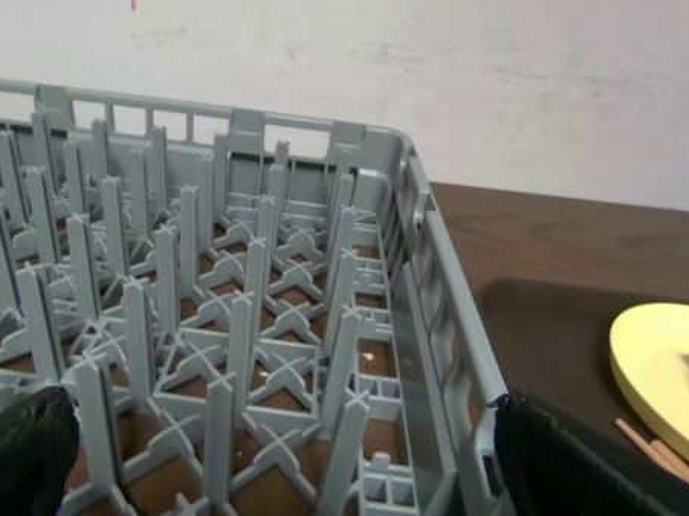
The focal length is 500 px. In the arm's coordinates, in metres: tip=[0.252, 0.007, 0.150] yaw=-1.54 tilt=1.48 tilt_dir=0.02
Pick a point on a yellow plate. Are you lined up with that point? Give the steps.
Yellow plate: pixel (660, 332)
Where the gripper would land if lowered straight down: below the picture
Gap right in the picture: about 0.307 m
Gap up in the picture: about 0.222 m
Picture right, in the arm's axes = (cos(yaw), sin(yaw)) = (cos(-1.54), sin(-1.54)) = (0.031, -1.000)
Picture up, in the arm's axes = (-sin(yaw), cos(yaw)) = (1.000, 0.031)
Move = gap right * picture right + gap up * picture up = 0.307 * (0.031, -1.000) + 0.222 * (1.000, 0.031) = (0.232, -0.300) m
New position = tip + move = (0.252, 0.007) + (0.232, -0.300) = (0.484, -0.293) m
Length of the move = sqrt(0.232^2 + (-0.300)^2) = 0.379 m
Lined up (within 0.02 m)? 0.379 >= 0.02, so no
